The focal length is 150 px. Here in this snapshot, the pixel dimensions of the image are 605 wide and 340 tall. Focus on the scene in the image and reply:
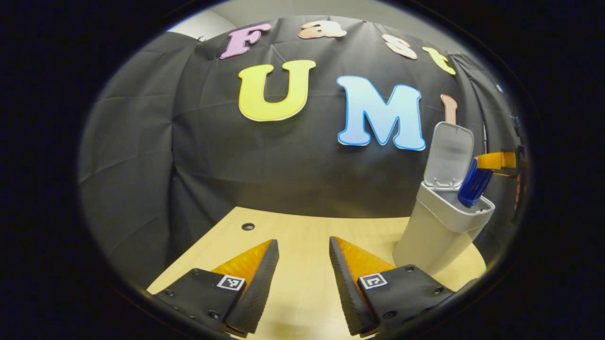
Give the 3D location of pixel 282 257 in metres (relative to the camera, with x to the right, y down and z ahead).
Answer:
(-0.073, 0.327, 0.449)

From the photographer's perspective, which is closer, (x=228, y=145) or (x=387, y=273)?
(x=387, y=273)

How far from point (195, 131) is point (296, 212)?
719mm

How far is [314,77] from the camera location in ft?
1.66

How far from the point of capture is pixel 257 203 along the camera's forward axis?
70.2cm

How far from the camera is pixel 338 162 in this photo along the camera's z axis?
0.59 metres

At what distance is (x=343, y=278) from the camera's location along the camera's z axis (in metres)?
0.07

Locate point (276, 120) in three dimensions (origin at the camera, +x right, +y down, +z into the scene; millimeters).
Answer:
(-112, -247, 572)

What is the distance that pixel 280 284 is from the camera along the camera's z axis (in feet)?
1.07

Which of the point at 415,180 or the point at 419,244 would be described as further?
the point at 415,180

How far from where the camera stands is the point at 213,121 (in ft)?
1.98

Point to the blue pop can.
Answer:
(474, 185)

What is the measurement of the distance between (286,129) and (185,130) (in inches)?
24.37

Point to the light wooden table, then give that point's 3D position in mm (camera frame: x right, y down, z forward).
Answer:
[302,222], at (-5, 254, 666)

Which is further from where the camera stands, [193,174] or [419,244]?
[193,174]

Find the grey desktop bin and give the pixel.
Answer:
(437, 231)

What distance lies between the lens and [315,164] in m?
0.61

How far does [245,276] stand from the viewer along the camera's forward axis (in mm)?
72

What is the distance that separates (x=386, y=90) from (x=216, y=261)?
98.9 centimetres

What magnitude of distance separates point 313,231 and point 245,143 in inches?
20.74
